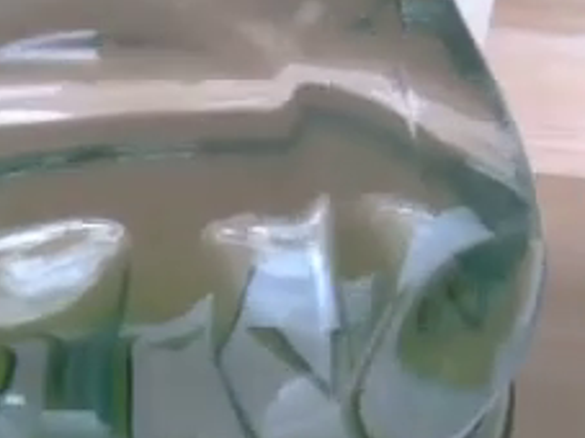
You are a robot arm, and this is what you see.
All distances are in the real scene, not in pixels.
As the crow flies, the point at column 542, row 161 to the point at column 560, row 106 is 31mm.
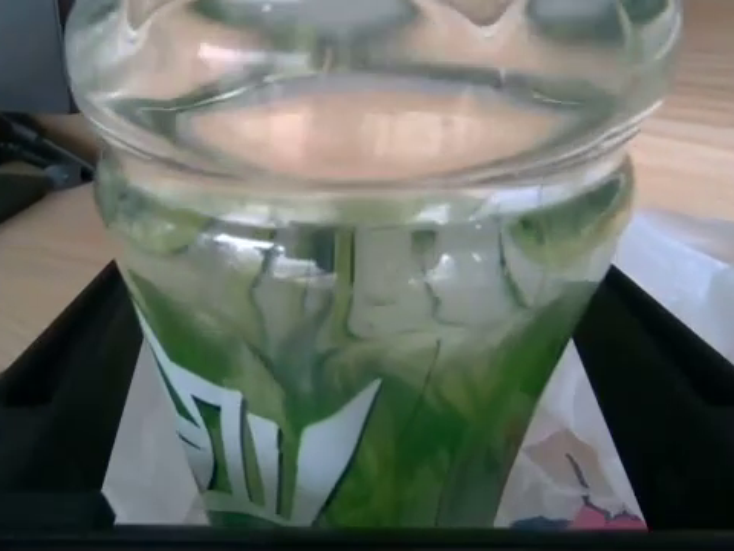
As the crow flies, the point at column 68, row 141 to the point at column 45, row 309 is 233mm.
